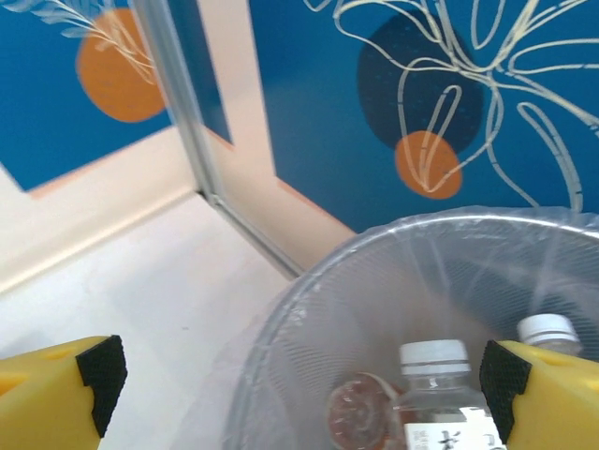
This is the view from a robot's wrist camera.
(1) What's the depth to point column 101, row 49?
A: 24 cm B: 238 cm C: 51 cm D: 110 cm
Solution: C: 51 cm
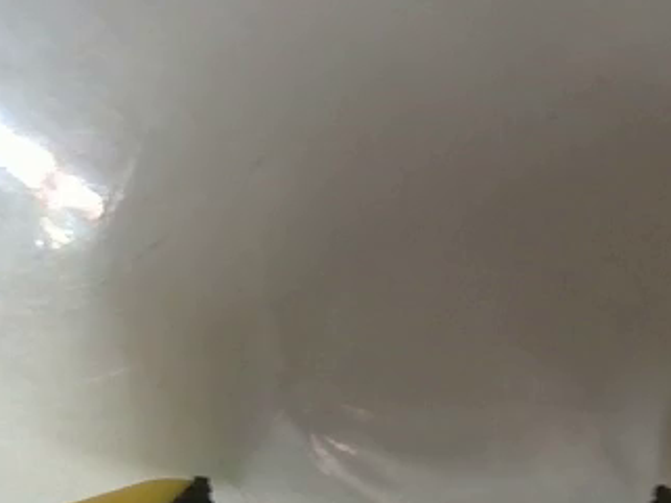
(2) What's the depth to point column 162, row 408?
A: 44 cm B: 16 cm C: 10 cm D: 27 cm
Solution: C: 10 cm
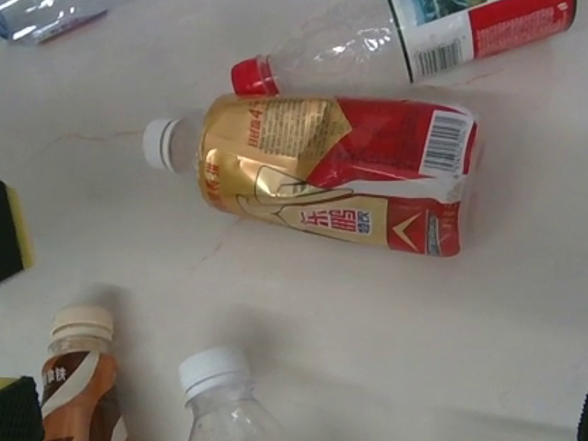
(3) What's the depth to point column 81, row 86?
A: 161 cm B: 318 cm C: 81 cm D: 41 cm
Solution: D: 41 cm
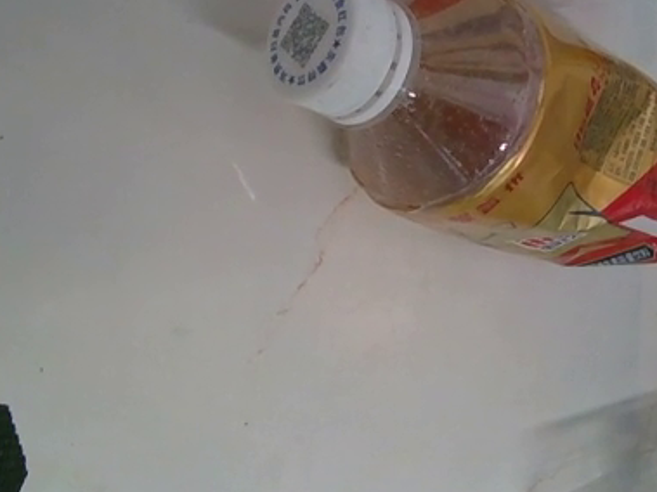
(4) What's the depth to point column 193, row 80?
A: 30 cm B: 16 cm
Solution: B: 16 cm
